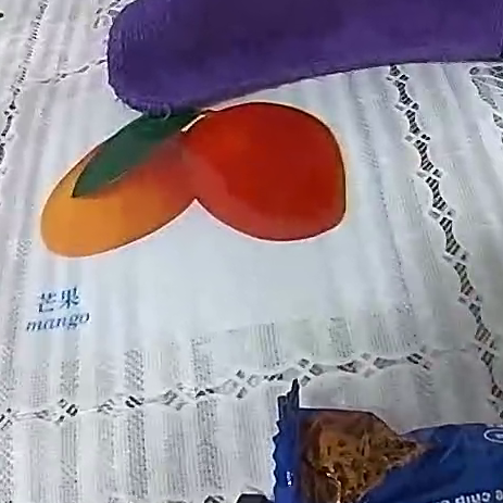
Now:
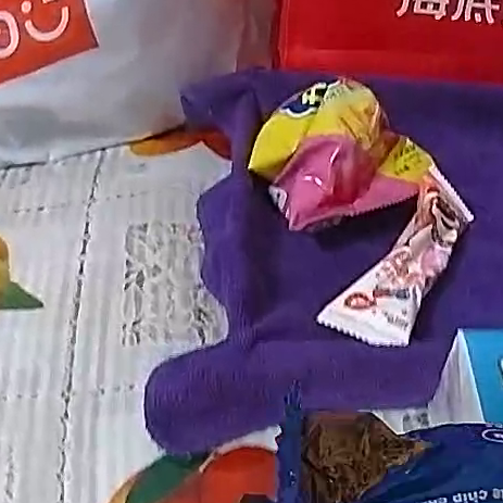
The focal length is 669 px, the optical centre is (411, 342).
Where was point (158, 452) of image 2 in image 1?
[125, 118]
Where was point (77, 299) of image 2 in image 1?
[44, 1]
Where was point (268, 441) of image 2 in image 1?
[283, 99]
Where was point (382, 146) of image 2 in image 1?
out of view
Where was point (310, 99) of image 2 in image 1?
out of view
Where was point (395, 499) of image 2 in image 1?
moved
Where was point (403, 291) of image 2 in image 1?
out of view
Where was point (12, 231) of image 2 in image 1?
out of view
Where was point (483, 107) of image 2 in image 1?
out of view
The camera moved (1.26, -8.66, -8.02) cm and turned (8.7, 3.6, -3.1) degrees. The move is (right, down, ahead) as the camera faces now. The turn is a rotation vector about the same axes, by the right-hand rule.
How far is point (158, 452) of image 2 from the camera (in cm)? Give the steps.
In image 1: (125, 118)
Lens distortion: too large to triangulate
Depth by eye ≈ 25.6 cm
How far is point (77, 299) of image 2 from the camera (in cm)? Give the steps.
In image 1: (44, 1)
Lens distortion: too large to triangulate
Depth by eye ≈ 29.5 cm
